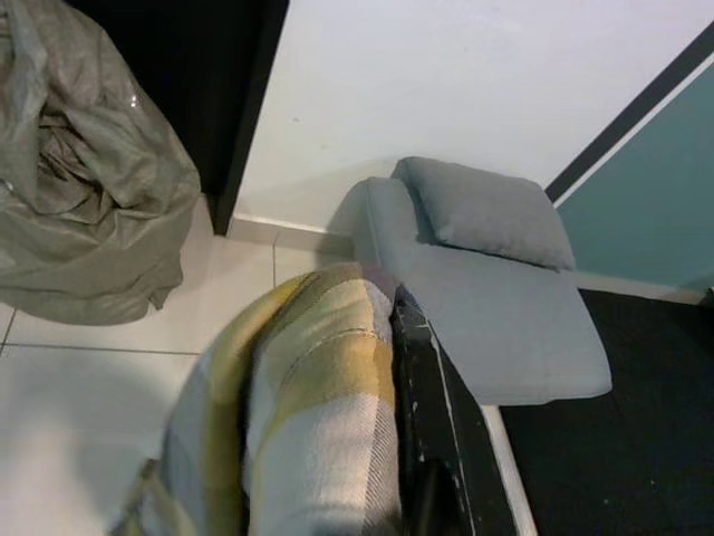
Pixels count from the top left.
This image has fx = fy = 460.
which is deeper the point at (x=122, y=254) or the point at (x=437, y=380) The point at (x=122, y=254).
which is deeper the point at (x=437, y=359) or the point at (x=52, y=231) The point at (x=52, y=231).
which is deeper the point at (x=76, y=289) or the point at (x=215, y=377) The point at (x=76, y=289).
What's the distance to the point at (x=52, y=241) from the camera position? 77.6 cm.
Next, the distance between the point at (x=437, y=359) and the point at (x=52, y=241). 88.6 cm.
